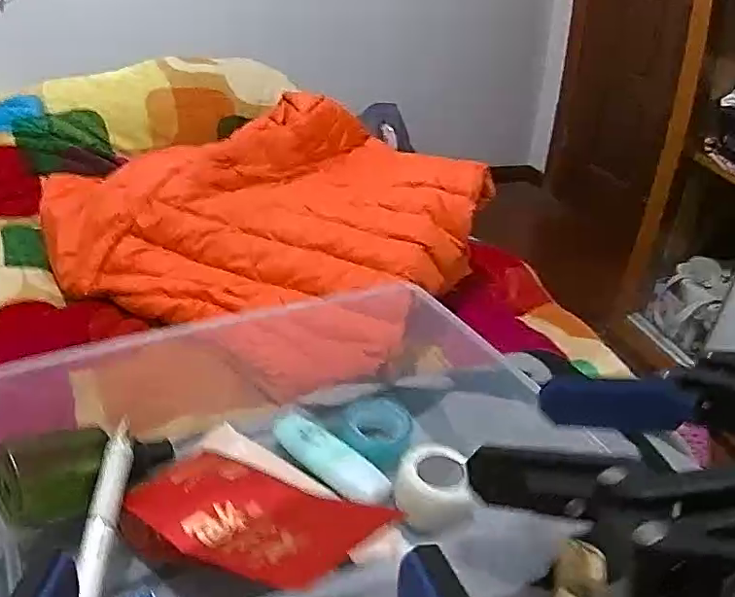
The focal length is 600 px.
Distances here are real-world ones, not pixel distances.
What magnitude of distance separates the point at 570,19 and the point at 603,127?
1.539ft

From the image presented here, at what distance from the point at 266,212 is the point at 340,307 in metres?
0.31

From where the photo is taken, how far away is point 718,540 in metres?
0.10

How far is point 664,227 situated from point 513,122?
115.9cm

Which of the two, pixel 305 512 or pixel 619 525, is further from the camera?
pixel 305 512

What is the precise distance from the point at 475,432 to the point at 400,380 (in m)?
0.07

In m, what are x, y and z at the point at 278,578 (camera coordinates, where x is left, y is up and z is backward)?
(0.025, -0.084, -0.165)

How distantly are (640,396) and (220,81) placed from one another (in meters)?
0.85

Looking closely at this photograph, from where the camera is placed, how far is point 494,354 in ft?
0.94

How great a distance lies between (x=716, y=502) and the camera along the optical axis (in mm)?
121

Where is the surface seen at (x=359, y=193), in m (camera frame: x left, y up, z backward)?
(0.006, 0.115, -0.646)

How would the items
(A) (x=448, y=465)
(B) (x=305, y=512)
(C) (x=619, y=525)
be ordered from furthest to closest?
1. (A) (x=448, y=465)
2. (B) (x=305, y=512)
3. (C) (x=619, y=525)

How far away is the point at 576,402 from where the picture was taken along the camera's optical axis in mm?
207

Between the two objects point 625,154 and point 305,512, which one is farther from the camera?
point 625,154

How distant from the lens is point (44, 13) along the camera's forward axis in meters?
1.32

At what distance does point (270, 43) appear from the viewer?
173.8 centimetres

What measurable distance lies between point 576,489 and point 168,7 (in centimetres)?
172.7

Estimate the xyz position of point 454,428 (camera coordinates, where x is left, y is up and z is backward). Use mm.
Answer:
(-49, -70, -323)

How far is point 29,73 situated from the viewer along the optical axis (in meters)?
1.38

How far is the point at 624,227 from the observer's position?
2.22 metres

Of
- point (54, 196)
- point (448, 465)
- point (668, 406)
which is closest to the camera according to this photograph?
point (668, 406)

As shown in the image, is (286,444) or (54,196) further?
(54,196)

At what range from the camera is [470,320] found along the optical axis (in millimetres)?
669
